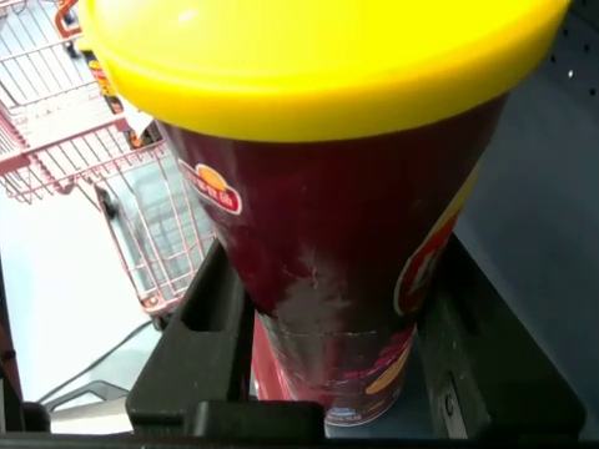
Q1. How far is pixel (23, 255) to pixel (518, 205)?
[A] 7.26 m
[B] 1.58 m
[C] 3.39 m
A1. [B] 1.58 m

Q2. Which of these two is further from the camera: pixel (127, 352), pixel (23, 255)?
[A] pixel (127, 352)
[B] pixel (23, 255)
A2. [B] pixel (23, 255)

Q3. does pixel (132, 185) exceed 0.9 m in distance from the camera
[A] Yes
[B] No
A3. [A] Yes

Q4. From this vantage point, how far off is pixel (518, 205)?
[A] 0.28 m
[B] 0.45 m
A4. [A] 0.28 m

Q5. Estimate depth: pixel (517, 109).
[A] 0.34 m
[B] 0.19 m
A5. [A] 0.34 m

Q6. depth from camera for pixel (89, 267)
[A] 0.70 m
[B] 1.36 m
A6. [B] 1.36 m

